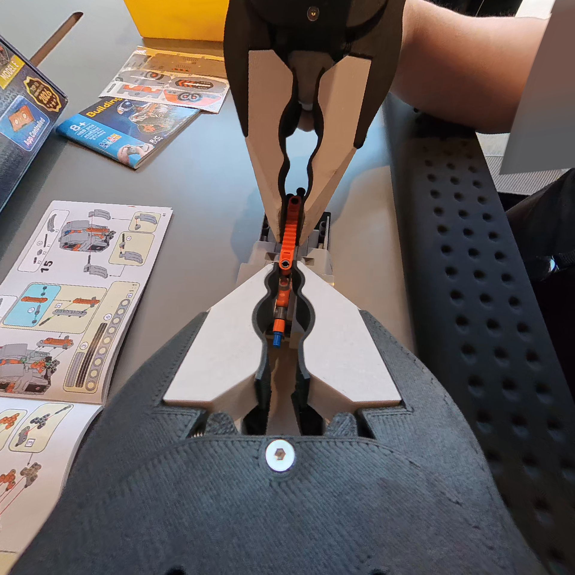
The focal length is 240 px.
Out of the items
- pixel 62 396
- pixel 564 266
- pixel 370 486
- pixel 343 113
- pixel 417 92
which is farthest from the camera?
pixel 417 92

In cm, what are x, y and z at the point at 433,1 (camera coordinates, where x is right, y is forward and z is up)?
(42.9, 71.0, 84.0)

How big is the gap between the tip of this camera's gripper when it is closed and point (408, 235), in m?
0.14

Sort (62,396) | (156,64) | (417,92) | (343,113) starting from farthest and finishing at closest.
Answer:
(156,64)
(417,92)
(62,396)
(343,113)

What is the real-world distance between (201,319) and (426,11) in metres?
0.30

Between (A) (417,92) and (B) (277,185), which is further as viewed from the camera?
(A) (417,92)

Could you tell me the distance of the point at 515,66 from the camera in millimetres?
230

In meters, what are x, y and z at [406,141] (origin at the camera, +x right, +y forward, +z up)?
(0.134, 0.271, 0.164)

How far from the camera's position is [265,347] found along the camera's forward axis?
80 mm

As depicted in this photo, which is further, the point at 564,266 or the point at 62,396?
the point at 564,266

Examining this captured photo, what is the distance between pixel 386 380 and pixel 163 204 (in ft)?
0.89

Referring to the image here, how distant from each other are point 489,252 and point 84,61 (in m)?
0.59

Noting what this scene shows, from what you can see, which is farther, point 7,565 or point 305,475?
point 7,565

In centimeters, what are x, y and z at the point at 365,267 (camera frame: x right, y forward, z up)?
(7.3, 22.7, 1.9)

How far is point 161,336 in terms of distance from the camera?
198 mm

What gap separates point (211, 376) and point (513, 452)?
0.20 meters

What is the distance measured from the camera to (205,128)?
0.30 metres

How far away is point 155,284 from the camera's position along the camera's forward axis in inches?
8.54

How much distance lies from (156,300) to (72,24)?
1.807 ft

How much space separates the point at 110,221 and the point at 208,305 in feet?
0.46

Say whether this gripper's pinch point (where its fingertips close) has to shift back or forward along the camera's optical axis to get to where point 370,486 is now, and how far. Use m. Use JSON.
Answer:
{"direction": "back", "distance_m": 0.107}

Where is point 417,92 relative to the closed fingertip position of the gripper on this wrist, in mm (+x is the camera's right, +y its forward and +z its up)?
(135, 97, 187)

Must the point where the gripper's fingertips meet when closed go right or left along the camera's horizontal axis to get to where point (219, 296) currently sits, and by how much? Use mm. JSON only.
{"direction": "left", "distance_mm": 59}

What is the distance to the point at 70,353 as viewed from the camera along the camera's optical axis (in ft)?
0.60

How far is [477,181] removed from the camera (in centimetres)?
24.6

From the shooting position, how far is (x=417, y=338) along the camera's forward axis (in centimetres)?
19.7

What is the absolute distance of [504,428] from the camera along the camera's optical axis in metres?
0.16
